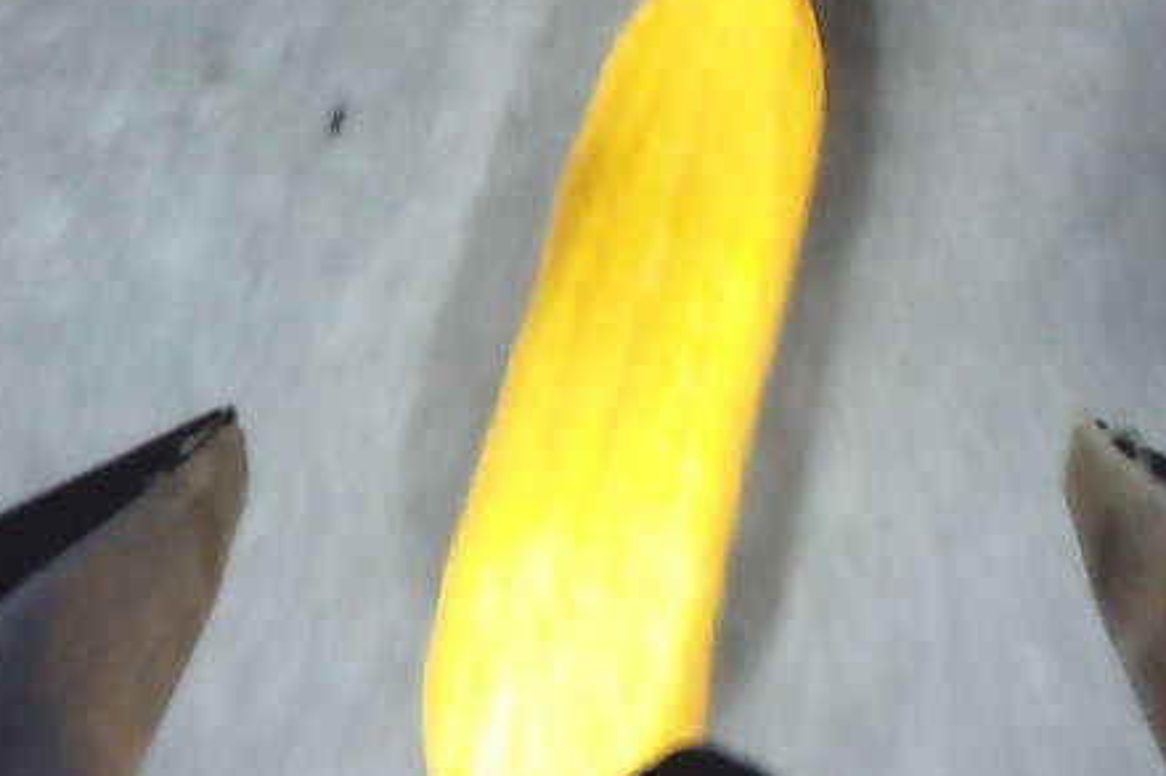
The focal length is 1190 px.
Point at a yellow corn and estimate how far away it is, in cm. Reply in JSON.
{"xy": [568, 674], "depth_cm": 16.7}
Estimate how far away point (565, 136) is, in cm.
20.5
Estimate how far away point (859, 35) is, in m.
0.20
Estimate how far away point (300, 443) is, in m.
0.21
